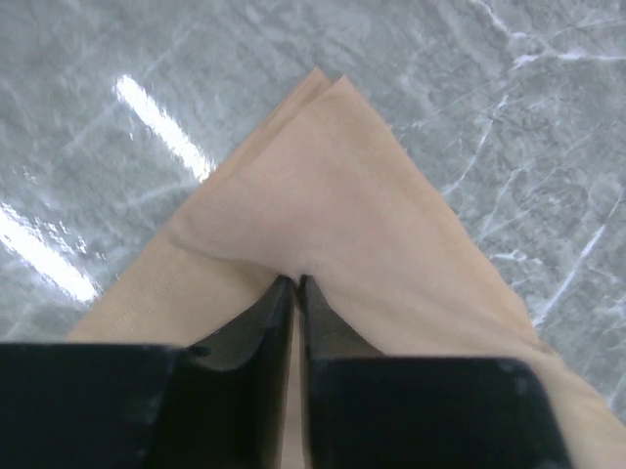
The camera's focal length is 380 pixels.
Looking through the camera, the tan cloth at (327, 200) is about 20.9 cm away.
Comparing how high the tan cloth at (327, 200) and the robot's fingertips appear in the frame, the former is higher.
